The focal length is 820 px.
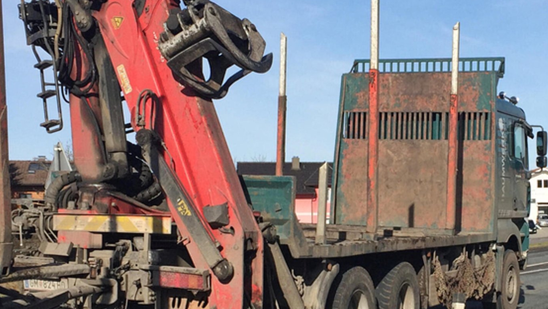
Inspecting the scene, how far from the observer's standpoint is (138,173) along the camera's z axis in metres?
7.73

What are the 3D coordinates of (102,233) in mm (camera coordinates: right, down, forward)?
(-1415, 655, 6846)

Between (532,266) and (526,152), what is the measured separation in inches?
441

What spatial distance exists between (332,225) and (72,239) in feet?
18.5

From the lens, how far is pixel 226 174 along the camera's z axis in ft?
23.0

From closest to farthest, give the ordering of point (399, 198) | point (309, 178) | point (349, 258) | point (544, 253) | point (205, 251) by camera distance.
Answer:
point (205, 251)
point (349, 258)
point (399, 198)
point (544, 253)
point (309, 178)

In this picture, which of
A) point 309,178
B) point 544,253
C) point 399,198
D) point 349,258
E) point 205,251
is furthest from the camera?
point 309,178

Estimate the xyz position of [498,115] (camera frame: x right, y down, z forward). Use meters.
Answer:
(3.41, -0.60, 12.25)

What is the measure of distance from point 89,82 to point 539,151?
912 cm

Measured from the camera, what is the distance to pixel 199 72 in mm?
7225

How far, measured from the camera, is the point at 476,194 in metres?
11.8

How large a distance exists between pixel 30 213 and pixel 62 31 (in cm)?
163

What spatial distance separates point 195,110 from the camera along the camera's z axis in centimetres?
709

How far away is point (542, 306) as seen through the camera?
14.0m

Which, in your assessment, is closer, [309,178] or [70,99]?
[70,99]

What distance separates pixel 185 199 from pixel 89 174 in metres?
1.17

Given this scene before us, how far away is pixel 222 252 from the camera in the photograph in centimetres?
684

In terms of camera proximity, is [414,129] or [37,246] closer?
[37,246]

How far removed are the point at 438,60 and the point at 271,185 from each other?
5.54 meters

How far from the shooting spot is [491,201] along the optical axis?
1168 cm

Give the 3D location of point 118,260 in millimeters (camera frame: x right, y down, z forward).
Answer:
(-1254, 850, 6653)

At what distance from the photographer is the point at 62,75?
24.4 ft

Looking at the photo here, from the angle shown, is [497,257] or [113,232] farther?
[497,257]
